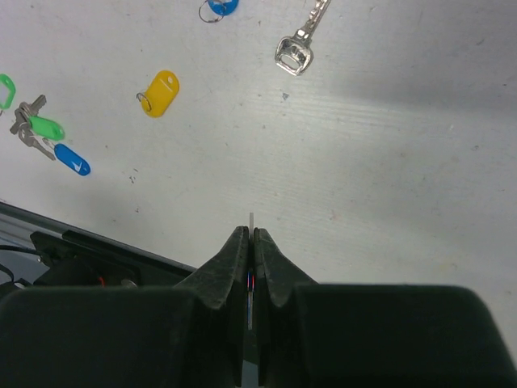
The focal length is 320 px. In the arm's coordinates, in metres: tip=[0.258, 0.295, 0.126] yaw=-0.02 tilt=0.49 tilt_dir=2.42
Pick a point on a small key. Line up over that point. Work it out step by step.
Small key: at (26, 135)
Where the gripper would land: (312, 140)
Gap right in the picture: about -0.340 m
Gap up in the picture: about -0.046 m
Picture right, in the arm's axes = (cos(yaw), sin(yaw)) = (cos(-0.02), sin(-0.02)) = (1.000, -0.020)
Picture up, in the arm's axes = (-sin(yaw), cos(yaw)) = (0.020, 1.000)
Move = gap right * picture right + gap up * picture up = -0.340 * (1.000, -0.020) + (-0.046) * (0.020, 1.000) = (-0.341, -0.039) m
Goal = tip + move = (0.258, 0.295) + (-0.341, -0.039) = (-0.083, 0.256) m
Distance to move = sqrt((-0.341)^2 + (-0.039)^2) = 0.343 m
Lined up to begin with (within 0.02 m)? 0.343 >= 0.02, so no
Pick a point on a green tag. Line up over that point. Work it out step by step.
Green tag: at (47, 128)
Where the gripper would land: (312, 140)
Gap right in the picture: about -0.294 m
Gap up in the picture: about -0.030 m (measured in the arm's xy plane; from this camera angle, the point appears above the landing spot)
Picture right, in the arm's axes = (cos(yaw), sin(yaw)) = (cos(-0.02), sin(-0.02)) = (1.000, -0.020)
Picture up, in the arm's axes = (-sin(yaw), cos(yaw)) = (0.020, 1.000)
Move = gap right * picture right + gap up * picture up = -0.294 * (1.000, -0.020) + (-0.030) * (0.020, 1.000) = (-0.295, -0.024) m
Goal = tip + move = (0.258, 0.295) + (-0.295, -0.024) = (-0.037, 0.271) m
Distance to move = sqrt((-0.295)^2 + (-0.024)^2) = 0.296 m
Lined up to begin with (within 0.02 m)? 0.296 >= 0.02, so no
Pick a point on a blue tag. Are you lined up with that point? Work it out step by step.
Blue tag: at (63, 153)
Where the gripper would land: (312, 140)
Gap right in the picture: about -0.284 m
Gap up in the picture: about -0.058 m
Picture right, in the arm's axes = (cos(yaw), sin(yaw)) = (cos(-0.02), sin(-0.02)) = (1.000, -0.020)
Picture up, in the arm's axes = (-sin(yaw), cos(yaw)) = (0.020, 1.000)
Move = gap right * picture right + gap up * picture up = -0.284 * (1.000, -0.020) + (-0.058) * (0.020, 1.000) = (-0.285, -0.052) m
Goal = tip + move = (0.258, 0.295) + (-0.285, -0.052) = (-0.027, 0.243) m
Distance to move = sqrt((-0.285)^2 + (-0.052)^2) = 0.290 m
Lined up (within 0.02 m)? 0.290 >= 0.02, so no
